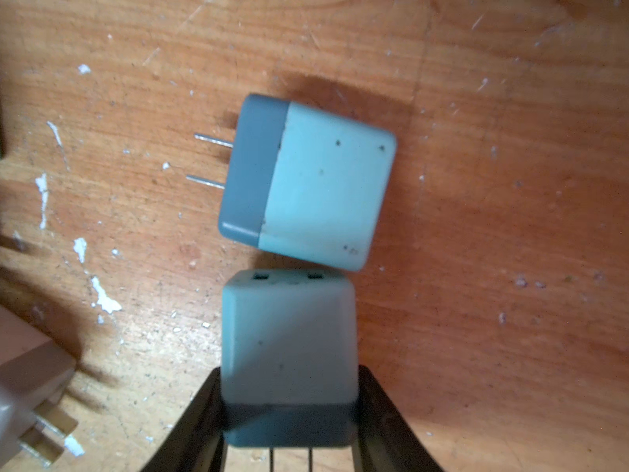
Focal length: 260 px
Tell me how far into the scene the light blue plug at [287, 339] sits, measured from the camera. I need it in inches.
3.0 inches
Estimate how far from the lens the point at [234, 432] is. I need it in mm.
73 millimetres
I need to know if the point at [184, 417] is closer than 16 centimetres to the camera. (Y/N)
Y
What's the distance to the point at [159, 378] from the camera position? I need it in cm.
10.6 centimetres
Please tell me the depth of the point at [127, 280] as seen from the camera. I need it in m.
0.102 metres
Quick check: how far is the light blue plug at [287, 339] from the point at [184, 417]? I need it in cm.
3.4 centimetres
